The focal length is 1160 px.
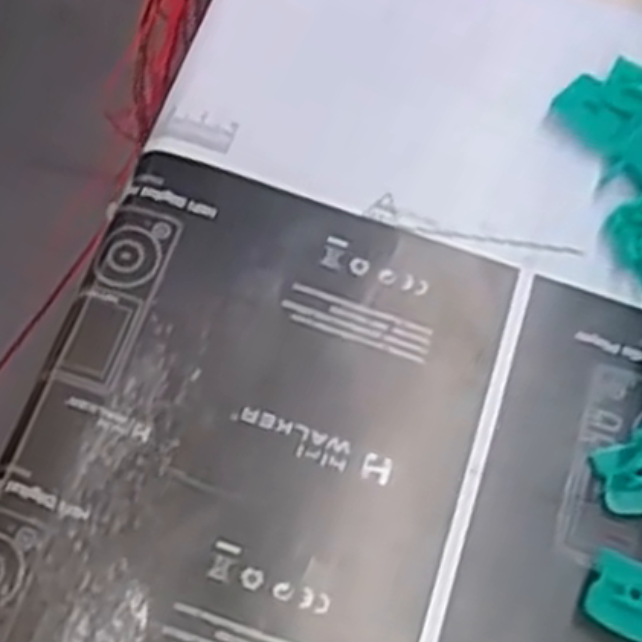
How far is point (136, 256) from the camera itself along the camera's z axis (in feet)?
1.017

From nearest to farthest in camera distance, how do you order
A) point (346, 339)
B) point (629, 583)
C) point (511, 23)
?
point (629, 583) → point (346, 339) → point (511, 23)

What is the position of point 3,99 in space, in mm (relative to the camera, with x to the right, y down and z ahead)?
(-359, -250, 1288)

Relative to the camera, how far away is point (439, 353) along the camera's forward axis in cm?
31.1

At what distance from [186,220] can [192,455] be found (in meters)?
0.068

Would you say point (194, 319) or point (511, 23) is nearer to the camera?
point (194, 319)

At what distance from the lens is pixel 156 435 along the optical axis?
0.290m

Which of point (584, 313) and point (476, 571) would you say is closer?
point (476, 571)

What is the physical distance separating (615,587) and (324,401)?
8.3cm

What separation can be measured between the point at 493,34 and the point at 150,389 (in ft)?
0.566

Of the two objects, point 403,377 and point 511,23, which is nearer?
point 403,377

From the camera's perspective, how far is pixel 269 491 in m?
0.287

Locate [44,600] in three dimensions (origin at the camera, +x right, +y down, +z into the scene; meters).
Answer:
(-0.065, 0.066, 0.268)

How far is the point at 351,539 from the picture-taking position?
28.5 centimetres

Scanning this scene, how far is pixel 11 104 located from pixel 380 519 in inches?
43.27

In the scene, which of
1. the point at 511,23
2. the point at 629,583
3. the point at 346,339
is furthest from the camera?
the point at 511,23

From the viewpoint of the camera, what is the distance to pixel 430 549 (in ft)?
0.940

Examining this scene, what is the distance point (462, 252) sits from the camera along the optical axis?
32.6 centimetres

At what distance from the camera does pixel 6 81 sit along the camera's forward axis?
1.275 metres

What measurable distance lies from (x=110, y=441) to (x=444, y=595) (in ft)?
0.295

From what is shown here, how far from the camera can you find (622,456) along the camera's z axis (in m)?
0.297

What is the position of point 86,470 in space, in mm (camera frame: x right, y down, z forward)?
(-58, 37, 283)

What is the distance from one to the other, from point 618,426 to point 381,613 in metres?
0.080
